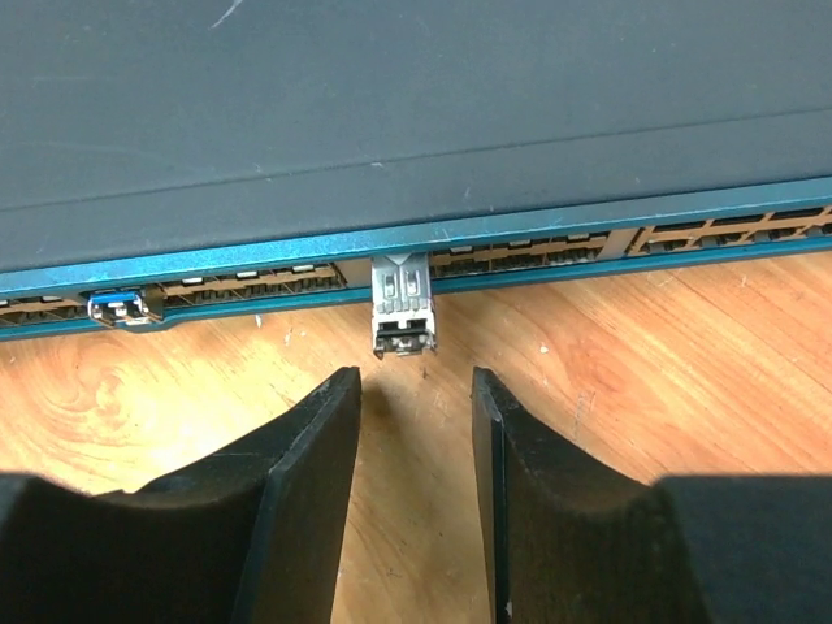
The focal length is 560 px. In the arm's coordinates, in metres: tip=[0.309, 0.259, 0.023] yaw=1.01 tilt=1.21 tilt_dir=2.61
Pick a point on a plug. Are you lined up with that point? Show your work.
Plug: at (402, 310)
Spot straight below the gripper: (414, 382)
Gap right in the picture ~ 0.000 m
Gap up in the picture ~ 0.011 m
Picture right, in the arm's axes = (cos(yaw), sin(yaw)) = (cos(1.01), sin(1.01)) = (0.532, 0.847)
Picture up, in the arm's axes = (-sin(yaw), cos(yaw)) = (-0.847, 0.532)
Move = gap right * picture right + gap up * picture up = 0.000 * (0.532, 0.847) + 0.011 * (-0.847, 0.532) = (-0.009, 0.006) m
New position = tip + move = (0.309, 0.259) + (-0.009, 0.006) = (0.300, 0.265) m
Distance to move = sqrt((-0.009)**2 + 0.006**2) = 0.011 m
Lined up (within 0.02 m)? 0.011 < 0.02, so yes
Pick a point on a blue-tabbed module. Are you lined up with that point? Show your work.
Blue-tabbed module: at (120, 307)
Spot straight below the gripper: (414, 382)
Gap right in the picture ~ -0.068 m
Gap up in the picture ~ 0.013 m
Picture right, in the arm's axes = (cos(yaw), sin(yaw)) = (cos(1.01), sin(1.01)) = (0.532, 0.847)
Picture up, in the arm's axes = (-sin(yaw), cos(yaw)) = (-0.847, 0.532)
Move = gap right * picture right + gap up * picture up = -0.068 * (0.532, 0.847) + 0.013 * (-0.847, 0.532) = (-0.047, -0.051) m
New position = tip + move = (0.309, 0.259) + (-0.047, -0.051) = (0.262, 0.208) m
Distance to move = sqrt((-0.047)**2 + (-0.051)**2) = 0.069 m
Lined up (within 0.02 m)? 0.069 >= 0.02, so no
